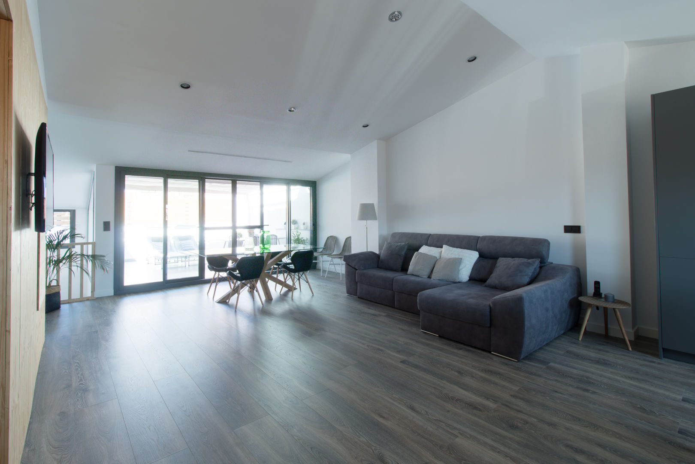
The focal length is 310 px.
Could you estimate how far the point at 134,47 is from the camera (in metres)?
2.77

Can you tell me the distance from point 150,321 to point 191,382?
6.40 feet

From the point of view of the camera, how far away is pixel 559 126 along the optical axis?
3697mm

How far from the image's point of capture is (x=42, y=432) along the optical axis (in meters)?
1.83

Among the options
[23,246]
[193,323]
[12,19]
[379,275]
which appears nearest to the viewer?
[12,19]

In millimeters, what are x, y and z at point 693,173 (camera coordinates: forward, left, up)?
(2465, -2710, 456)

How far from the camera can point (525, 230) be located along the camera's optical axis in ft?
13.1

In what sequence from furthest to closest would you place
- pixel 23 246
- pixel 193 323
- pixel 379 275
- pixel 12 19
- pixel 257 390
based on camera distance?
pixel 379 275, pixel 193 323, pixel 257 390, pixel 23 246, pixel 12 19

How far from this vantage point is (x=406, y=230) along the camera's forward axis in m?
5.59

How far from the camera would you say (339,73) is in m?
3.60

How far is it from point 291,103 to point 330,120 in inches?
31.1

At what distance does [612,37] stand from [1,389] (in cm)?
513

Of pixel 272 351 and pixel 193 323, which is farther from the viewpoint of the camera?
pixel 193 323

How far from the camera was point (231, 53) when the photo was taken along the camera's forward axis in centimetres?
302

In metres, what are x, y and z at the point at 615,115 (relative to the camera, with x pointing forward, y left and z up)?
(3.17, -2.71, 1.18)

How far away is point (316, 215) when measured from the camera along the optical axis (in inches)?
318

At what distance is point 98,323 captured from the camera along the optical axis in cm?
383

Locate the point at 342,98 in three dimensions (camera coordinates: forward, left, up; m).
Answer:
(4.16, 0.06, 1.76)

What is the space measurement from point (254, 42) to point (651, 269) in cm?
447

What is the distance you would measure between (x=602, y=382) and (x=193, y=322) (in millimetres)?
4073

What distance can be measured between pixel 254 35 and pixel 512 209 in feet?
11.8

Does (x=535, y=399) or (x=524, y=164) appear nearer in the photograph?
(x=535, y=399)

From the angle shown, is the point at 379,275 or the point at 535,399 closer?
the point at 535,399
